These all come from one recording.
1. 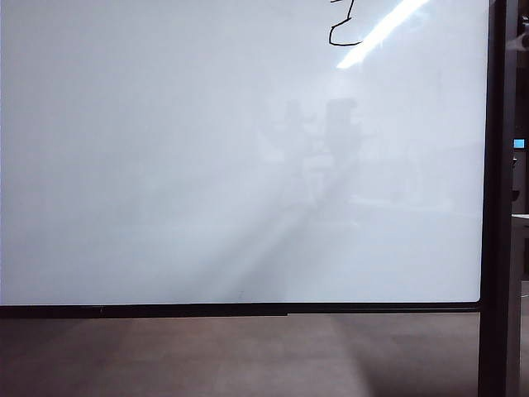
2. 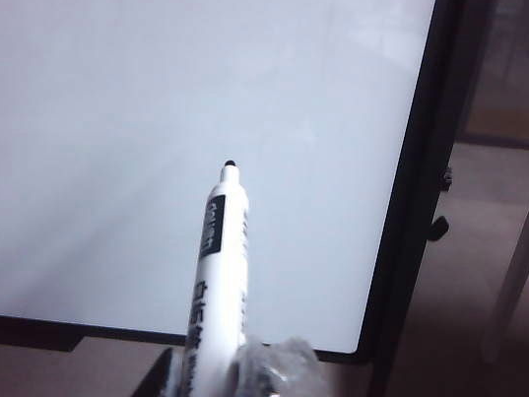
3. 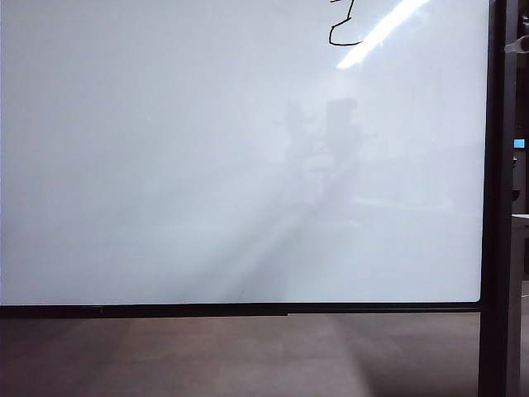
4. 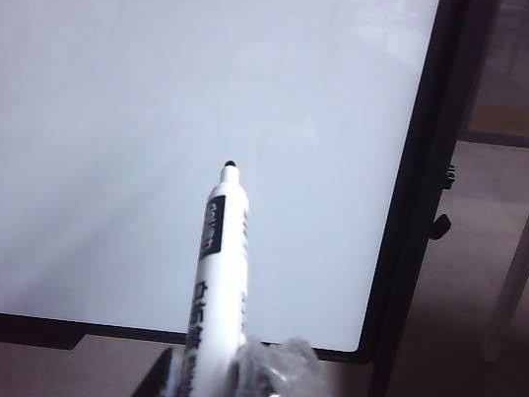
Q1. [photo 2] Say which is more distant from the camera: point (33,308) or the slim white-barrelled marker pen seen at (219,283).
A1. point (33,308)

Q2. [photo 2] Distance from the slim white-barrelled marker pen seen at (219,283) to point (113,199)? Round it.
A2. 36cm

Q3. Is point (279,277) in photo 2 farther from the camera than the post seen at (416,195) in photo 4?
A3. yep

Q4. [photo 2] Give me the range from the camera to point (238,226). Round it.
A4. 13cm

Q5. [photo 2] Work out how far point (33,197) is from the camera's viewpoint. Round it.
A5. 44cm

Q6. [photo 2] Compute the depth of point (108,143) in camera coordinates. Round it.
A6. 42cm

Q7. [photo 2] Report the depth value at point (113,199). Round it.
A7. 44cm

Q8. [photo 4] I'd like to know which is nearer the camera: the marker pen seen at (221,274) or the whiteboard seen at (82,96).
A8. the marker pen

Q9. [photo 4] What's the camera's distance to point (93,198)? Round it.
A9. 44cm

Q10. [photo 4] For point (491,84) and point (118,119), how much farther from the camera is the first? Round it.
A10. 244cm

